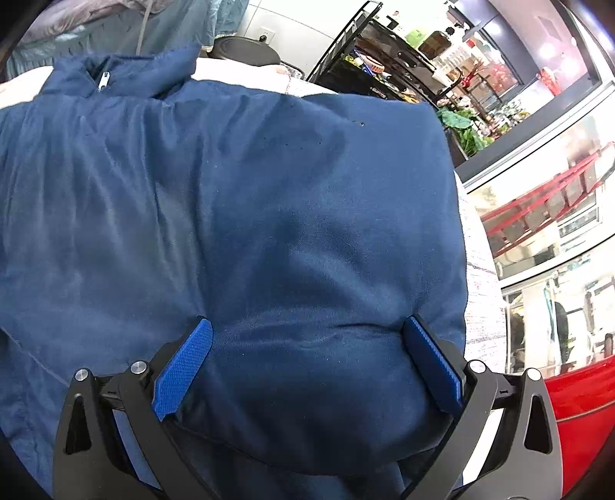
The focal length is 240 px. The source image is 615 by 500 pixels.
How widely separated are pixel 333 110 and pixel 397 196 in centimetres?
6.1

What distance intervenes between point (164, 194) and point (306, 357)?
0.105 metres

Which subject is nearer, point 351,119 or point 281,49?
point 351,119

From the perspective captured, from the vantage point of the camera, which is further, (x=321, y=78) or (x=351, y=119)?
(x=321, y=78)

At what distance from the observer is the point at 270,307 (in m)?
0.097

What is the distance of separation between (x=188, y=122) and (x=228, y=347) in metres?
0.125

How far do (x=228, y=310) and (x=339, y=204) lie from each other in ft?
0.225

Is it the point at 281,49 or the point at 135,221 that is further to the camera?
the point at 281,49

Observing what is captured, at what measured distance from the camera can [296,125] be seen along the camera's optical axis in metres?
0.114

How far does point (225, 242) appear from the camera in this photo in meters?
0.105

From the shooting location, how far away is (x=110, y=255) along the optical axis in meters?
0.081

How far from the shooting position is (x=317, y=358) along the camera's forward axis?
0.294 feet

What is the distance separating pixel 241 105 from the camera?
0.120m

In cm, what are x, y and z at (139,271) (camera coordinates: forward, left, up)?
(9.0, 7.7, -1.0)

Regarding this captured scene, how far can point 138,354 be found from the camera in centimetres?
7.9

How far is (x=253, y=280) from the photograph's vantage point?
0.328 ft

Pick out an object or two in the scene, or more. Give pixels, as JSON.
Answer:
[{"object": "black wire shelving rack", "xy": [384, 58]}]

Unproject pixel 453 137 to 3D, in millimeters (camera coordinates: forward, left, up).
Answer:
(1559, -1244, 951)
